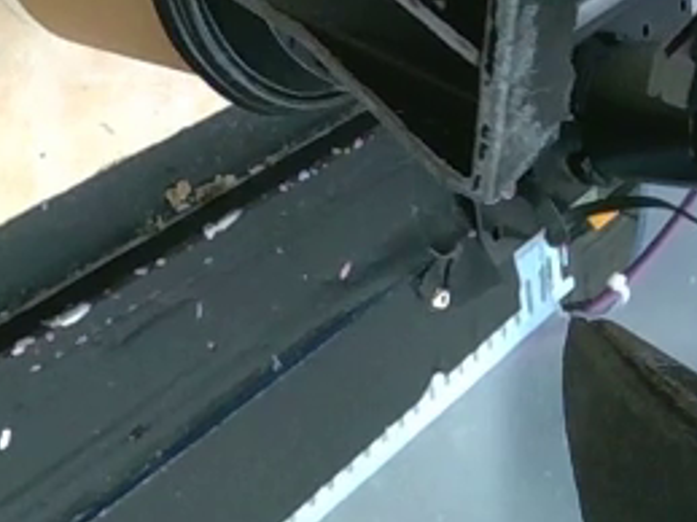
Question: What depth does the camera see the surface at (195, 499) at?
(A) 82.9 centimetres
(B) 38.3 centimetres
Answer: (B) 38.3 centimetres

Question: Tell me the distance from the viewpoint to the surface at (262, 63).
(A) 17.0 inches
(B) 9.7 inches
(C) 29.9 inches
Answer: (B) 9.7 inches

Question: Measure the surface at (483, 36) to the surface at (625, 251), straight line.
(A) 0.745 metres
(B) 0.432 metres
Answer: (B) 0.432 metres

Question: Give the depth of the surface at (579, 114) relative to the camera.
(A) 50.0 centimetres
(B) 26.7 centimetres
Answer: (A) 50.0 centimetres

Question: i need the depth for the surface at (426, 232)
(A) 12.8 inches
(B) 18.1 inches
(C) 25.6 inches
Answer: (B) 18.1 inches

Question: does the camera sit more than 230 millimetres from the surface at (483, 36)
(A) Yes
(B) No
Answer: (B) No

